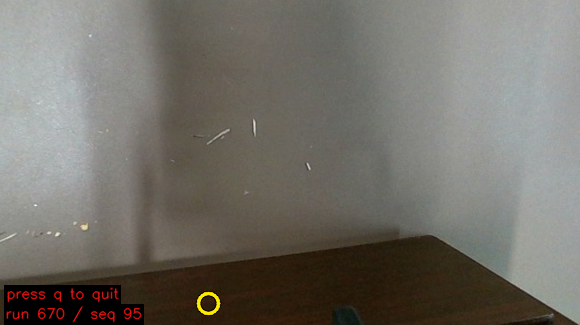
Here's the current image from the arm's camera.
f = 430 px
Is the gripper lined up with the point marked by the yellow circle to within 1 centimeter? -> nope
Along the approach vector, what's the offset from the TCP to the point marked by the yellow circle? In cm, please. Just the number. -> 7.4
